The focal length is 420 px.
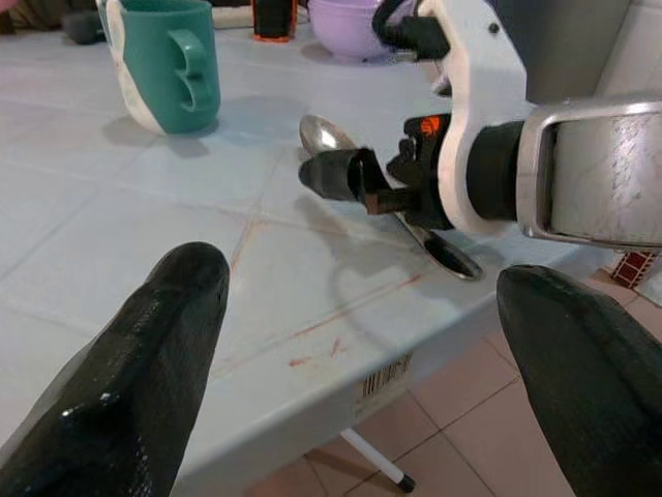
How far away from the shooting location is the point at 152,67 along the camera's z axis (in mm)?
293

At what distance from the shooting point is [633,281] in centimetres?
119.4

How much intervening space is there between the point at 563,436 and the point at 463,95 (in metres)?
0.142

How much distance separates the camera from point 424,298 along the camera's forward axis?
0.221m

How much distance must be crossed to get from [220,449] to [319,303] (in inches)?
3.25

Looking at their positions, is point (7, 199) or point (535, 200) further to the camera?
point (7, 199)

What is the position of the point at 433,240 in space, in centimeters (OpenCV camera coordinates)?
(5.8, -0.5, 24.4)

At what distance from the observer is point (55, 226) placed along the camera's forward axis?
251 millimetres

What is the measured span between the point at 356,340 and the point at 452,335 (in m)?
0.053

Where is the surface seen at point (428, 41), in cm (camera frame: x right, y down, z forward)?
(3.9, -8.6, 17.3)

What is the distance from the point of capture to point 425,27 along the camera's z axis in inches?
6.81

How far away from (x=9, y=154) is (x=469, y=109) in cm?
33.7

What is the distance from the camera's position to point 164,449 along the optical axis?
6.7 centimetres

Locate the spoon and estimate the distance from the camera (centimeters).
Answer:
(322,132), 31.1 centimeters

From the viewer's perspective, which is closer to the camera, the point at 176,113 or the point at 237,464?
the point at 237,464

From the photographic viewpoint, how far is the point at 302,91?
45.3cm

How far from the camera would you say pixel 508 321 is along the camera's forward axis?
9.6 centimetres

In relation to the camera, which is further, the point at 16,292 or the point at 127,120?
the point at 127,120
